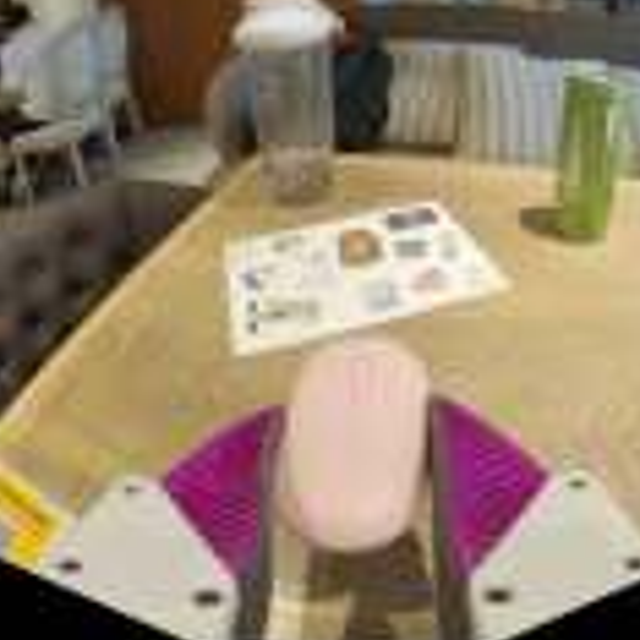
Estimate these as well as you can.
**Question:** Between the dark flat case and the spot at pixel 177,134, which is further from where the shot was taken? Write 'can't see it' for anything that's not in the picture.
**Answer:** can't see it

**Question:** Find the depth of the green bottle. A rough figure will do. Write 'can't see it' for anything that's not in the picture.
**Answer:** 33cm

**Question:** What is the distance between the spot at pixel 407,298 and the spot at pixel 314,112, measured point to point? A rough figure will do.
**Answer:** 21cm

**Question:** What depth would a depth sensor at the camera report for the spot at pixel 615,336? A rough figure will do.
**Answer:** 30cm

